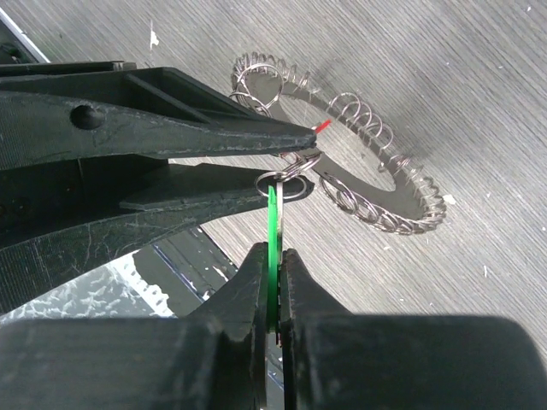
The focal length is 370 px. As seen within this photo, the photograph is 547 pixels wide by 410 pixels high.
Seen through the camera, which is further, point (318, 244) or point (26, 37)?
point (26, 37)

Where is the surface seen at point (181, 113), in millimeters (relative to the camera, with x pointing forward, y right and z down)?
(144, -35, -35)

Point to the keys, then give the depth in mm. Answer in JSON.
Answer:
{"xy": [357, 112], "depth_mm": 280}

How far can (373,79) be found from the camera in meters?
0.270

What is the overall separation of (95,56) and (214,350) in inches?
15.23

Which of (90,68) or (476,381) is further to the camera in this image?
(90,68)

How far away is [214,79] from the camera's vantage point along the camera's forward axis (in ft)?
1.034

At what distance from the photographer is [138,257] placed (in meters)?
0.406

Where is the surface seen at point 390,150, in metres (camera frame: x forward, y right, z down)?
(0.281, 0.089, -0.041)

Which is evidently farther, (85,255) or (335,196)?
(335,196)

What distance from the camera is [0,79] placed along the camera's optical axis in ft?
0.394

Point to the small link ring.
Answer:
(288, 181)

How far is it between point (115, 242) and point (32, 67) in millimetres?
71

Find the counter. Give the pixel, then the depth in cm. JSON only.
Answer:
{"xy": [524, 128], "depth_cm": 24.4}

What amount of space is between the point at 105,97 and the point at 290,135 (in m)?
0.070

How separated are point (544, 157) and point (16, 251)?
0.298 metres

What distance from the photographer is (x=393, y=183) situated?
286 millimetres

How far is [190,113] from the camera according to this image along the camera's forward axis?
0.142 m

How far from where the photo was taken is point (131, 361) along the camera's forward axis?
32 mm

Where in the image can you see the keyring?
[416, 183]

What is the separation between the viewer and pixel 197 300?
1.291 ft
